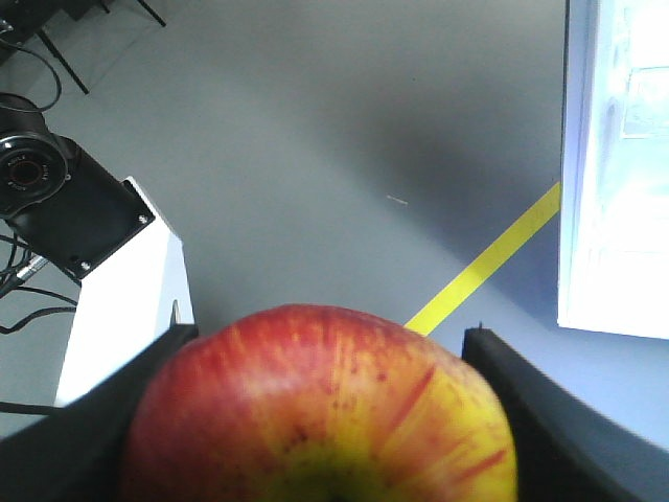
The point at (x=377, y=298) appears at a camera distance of 1266 mm.
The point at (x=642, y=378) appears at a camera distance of 1001 mm.
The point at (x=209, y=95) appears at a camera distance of 2145 mm.
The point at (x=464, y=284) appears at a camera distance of 1211 mm.
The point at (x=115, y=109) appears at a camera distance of 2378 mm.
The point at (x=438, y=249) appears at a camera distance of 1293 mm.
